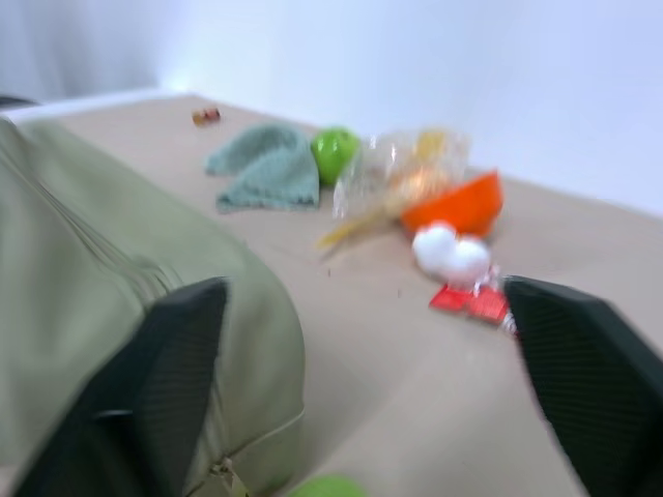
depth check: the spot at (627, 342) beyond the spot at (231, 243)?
no
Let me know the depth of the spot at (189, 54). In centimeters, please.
89.5 centimeters
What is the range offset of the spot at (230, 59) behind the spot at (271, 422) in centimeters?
67.3 centimeters
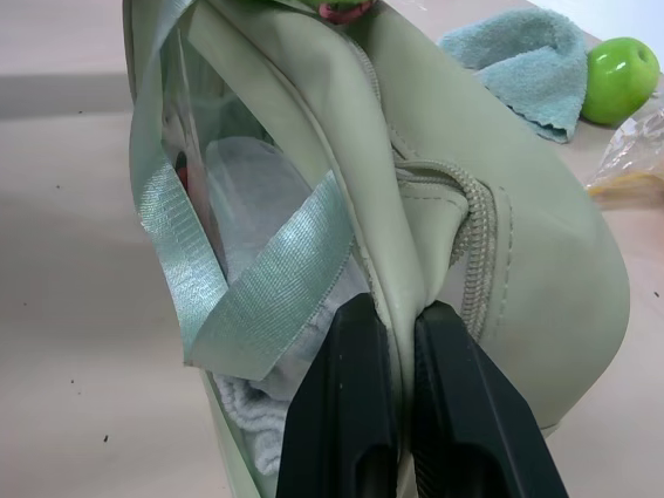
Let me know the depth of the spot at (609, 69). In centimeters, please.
41.4 centimeters
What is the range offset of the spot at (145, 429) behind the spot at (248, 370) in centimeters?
7.1 centimeters
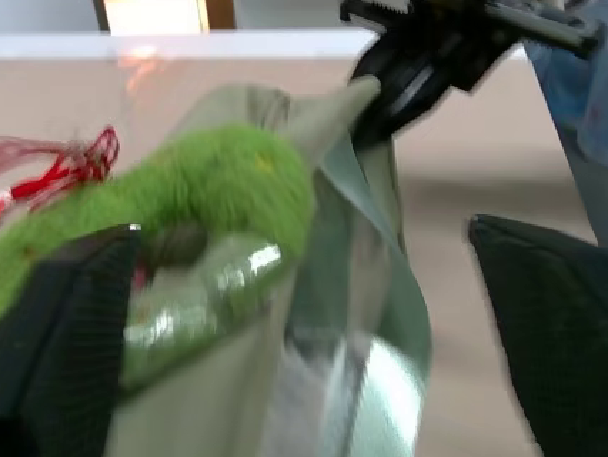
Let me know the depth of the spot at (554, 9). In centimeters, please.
21.8 centimeters
